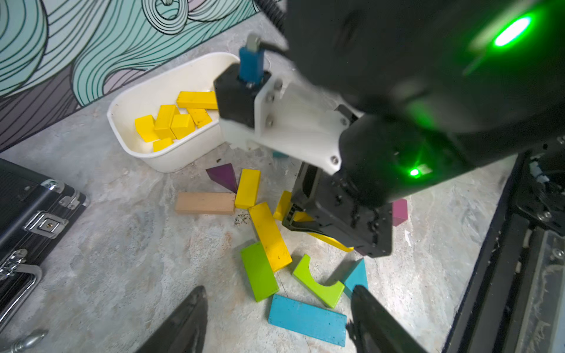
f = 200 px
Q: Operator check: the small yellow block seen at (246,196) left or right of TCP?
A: left
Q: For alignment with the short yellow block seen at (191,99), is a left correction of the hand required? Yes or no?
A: yes
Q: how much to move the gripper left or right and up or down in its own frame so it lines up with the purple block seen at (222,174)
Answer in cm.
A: 8.7 cm to the left, 4.4 cm down
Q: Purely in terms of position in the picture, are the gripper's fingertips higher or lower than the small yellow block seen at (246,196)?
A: lower
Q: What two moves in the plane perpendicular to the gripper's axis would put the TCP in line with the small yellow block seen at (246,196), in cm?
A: 5.0 cm to the left, 7.1 cm down
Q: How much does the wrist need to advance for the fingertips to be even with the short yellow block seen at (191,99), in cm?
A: approx. 34.4 cm
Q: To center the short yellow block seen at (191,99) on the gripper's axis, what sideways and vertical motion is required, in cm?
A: 16.8 cm to the left, 4.4 cm up
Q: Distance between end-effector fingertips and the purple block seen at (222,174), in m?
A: approx. 0.237 m
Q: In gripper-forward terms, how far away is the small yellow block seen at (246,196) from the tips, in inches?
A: approx. 7.9 in
